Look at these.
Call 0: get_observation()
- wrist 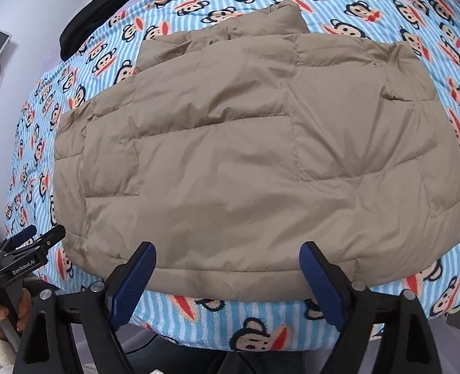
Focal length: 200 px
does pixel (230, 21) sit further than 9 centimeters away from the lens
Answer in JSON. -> {"result": true}
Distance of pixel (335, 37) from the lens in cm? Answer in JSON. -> {"result_cm": 16.3}
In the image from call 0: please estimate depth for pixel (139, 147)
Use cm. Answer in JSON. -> {"result_cm": 18.3}
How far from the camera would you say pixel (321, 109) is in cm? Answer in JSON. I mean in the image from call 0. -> {"result_cm": 15.2}
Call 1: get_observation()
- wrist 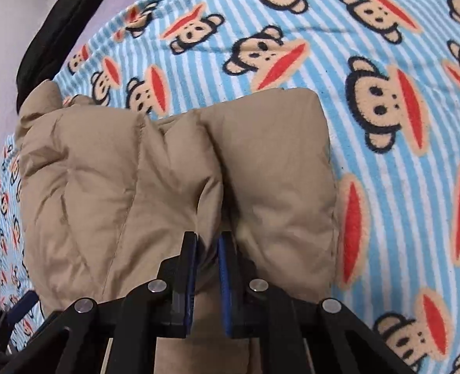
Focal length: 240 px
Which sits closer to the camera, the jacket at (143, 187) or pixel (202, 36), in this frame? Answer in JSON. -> {"result": "jacket at (143, 187)"}
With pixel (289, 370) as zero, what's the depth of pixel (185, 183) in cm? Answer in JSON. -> {"result_cm": 8.0}
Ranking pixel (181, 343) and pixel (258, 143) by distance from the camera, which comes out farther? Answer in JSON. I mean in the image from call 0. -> {"result": "pixel (181, 343)"}
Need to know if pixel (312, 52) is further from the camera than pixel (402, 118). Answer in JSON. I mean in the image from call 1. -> {"result": true}
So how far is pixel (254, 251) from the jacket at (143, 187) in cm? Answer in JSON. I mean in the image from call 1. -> {"result_cm": 7.4}
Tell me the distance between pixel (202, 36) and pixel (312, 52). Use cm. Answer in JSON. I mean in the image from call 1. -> {"result_cm": 12.2}
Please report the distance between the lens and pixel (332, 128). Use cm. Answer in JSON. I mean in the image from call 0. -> {"result_cm": 14.7}
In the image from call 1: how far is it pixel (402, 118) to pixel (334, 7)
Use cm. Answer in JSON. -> {"result_cm": 13.4}
